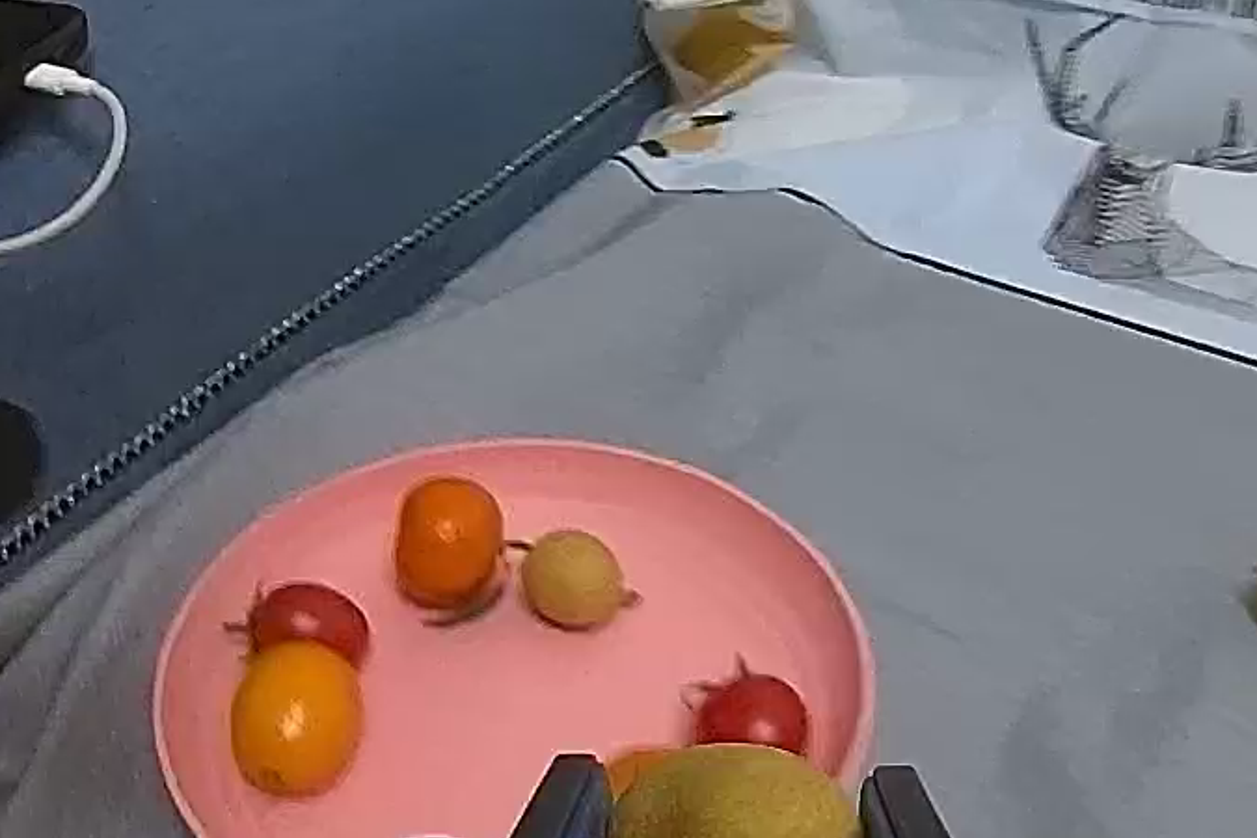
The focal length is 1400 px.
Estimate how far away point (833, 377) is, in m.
0.528
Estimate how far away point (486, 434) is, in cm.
47.5
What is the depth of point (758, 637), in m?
0.406
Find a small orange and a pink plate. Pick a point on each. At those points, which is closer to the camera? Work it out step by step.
Small orange: pixel (291, 721), depth ≈ 34.7 cm
Pink plate: pixel (477, 704), depth ≈ 38.7 cm
Comparison: 34.7 < 38.7
Closer to the camera: small orange
